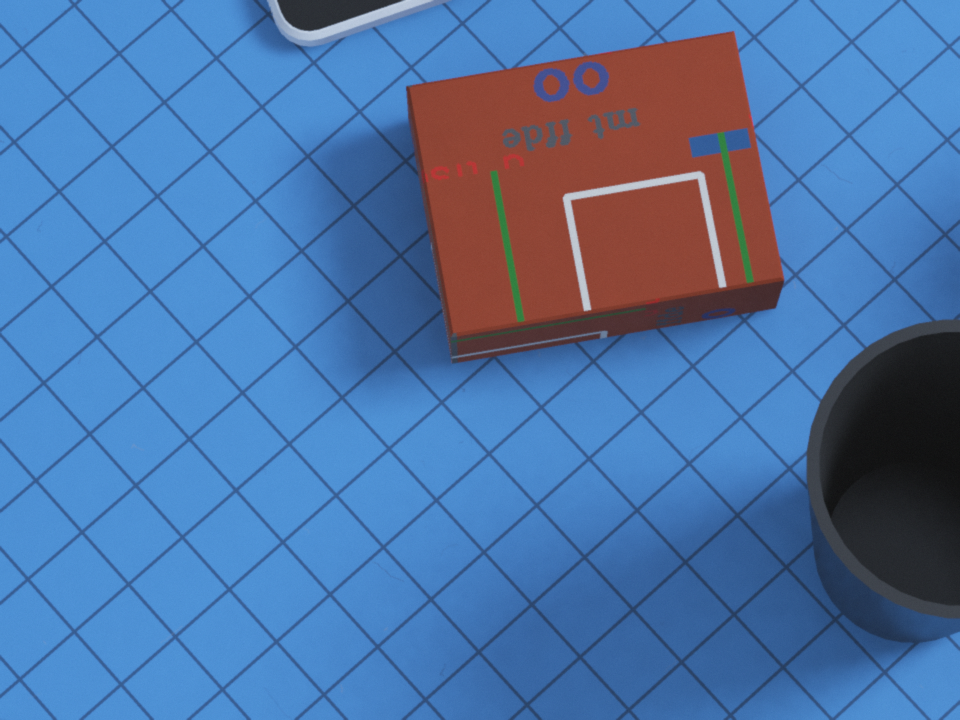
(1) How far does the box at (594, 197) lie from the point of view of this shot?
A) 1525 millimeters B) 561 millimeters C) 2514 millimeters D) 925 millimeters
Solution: D
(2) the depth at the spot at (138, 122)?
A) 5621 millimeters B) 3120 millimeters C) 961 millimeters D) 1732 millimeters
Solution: C
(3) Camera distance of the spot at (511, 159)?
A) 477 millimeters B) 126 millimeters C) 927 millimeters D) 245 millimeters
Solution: C
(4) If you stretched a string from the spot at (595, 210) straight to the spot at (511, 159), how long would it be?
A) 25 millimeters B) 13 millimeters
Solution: A
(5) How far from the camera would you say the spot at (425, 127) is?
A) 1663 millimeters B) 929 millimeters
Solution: B
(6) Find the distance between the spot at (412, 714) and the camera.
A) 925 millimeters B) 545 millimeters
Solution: A
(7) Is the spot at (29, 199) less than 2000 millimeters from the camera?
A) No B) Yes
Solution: B
